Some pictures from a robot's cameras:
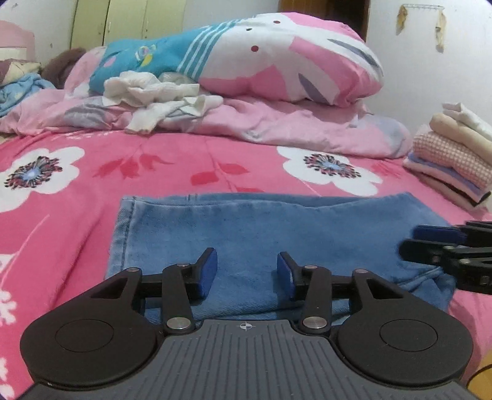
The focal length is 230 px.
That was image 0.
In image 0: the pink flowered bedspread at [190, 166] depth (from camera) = 377 mm
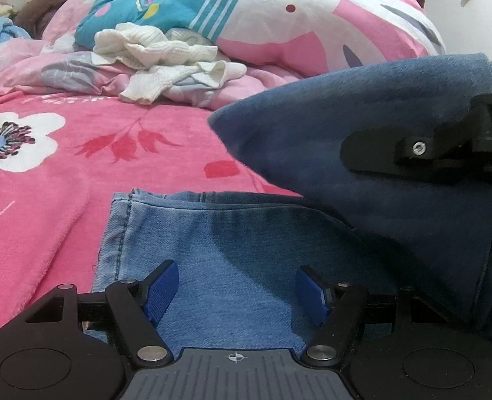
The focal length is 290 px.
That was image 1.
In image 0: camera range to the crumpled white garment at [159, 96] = 518 mm
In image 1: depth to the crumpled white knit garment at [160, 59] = 513 mm
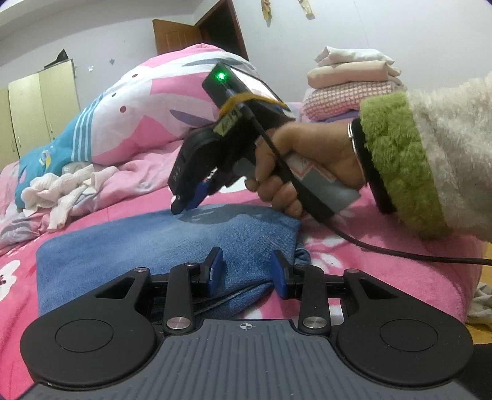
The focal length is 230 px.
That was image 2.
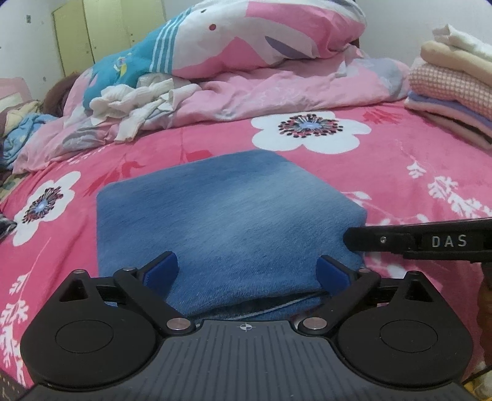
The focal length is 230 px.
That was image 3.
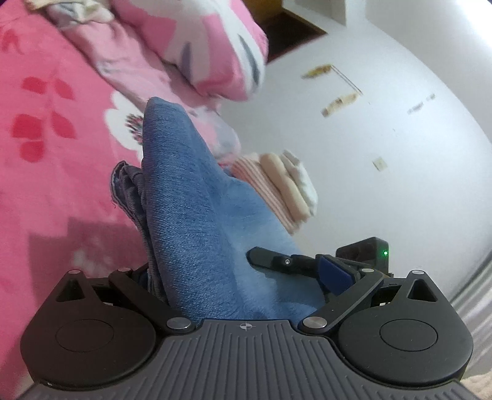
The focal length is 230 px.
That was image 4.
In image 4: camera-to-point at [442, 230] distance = 1297 mm
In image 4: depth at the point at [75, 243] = 164 mm
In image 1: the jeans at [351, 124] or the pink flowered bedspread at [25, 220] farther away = the pink flowered bedspread
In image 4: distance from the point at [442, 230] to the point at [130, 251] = 1959 mm
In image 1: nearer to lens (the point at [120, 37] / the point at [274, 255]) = the point at [274, 255]
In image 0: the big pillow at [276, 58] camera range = 567 mm
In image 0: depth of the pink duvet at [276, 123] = 550 mm
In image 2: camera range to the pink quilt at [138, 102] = 598 mm
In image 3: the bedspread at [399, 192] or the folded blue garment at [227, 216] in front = the folded blue garment
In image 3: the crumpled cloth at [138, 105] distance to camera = 546 mm
